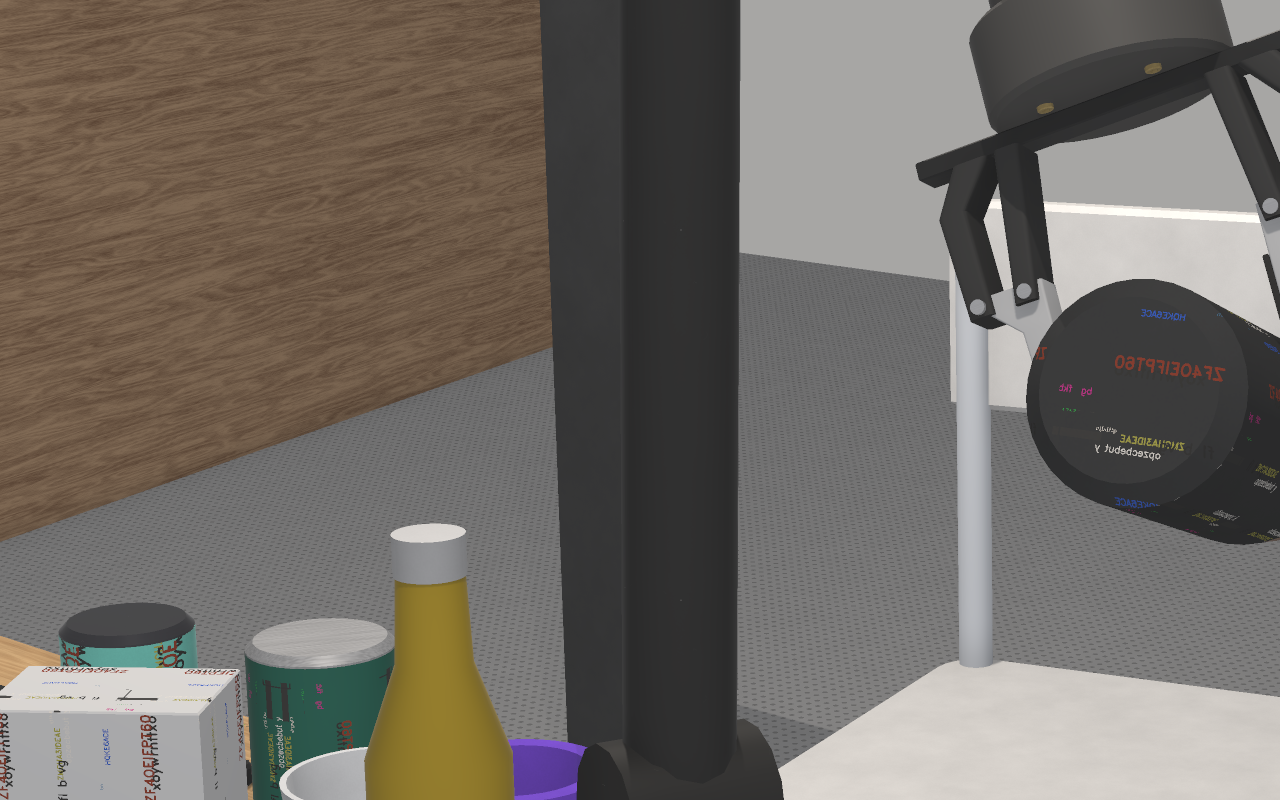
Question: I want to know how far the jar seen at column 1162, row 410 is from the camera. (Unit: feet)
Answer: 3 ft

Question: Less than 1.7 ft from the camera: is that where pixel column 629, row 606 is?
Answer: nope

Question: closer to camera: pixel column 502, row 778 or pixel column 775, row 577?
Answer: pixel column 502, row 778

